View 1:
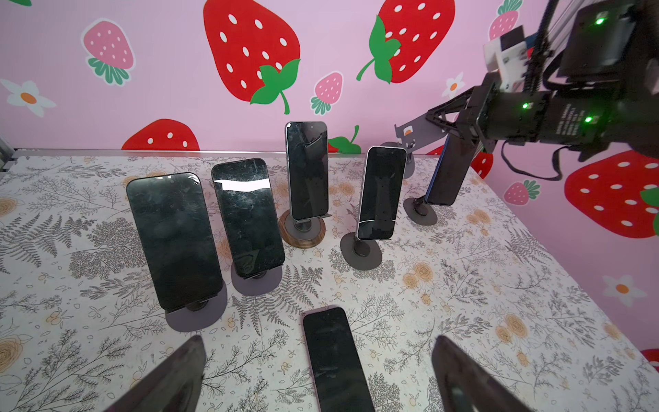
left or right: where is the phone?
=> Left.
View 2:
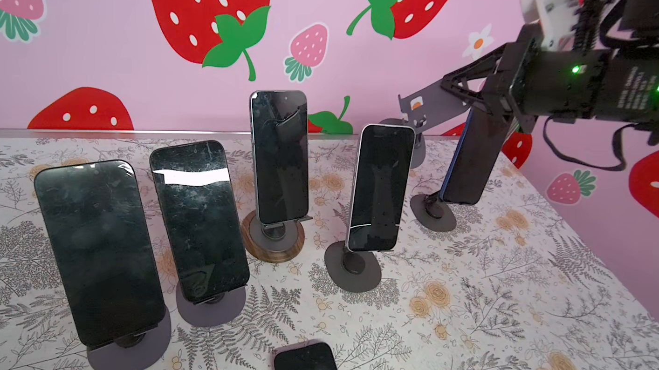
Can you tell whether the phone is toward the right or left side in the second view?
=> Left.
